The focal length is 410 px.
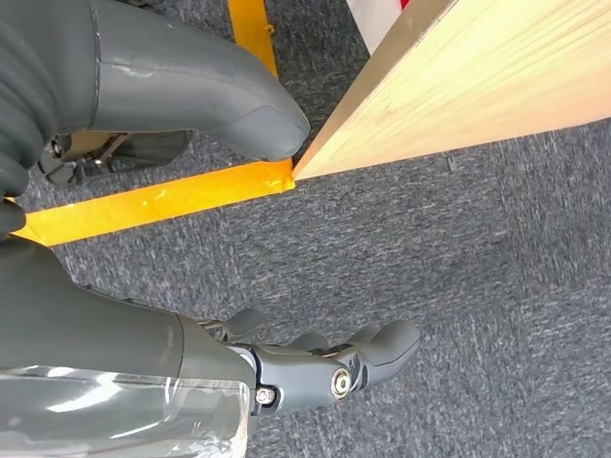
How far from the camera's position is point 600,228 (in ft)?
2.611

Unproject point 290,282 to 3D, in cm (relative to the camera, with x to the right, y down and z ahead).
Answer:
(-2.7, 9.7, 73.9)

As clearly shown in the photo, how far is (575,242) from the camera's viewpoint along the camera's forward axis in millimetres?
791

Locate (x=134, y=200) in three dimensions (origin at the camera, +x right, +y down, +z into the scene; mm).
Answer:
(-294, -48, 707)

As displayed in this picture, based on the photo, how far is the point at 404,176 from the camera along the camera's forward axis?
2.462 feet

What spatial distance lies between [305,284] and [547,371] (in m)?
0.511

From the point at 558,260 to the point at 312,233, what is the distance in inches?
18.97

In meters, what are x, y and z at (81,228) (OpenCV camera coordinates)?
(-0.383, -0.001, 0.701)

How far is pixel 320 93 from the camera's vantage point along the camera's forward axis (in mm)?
728

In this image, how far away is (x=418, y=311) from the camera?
2.510ft

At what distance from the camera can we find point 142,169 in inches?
27.74

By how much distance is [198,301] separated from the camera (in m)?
0.725

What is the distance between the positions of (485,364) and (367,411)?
0.245 meters

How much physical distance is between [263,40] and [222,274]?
0.413m

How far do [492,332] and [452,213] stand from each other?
9.62 inches

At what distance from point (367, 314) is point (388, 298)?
0.161 feet

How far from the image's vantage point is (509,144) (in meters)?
0.768

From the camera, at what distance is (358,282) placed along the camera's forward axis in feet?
2.465
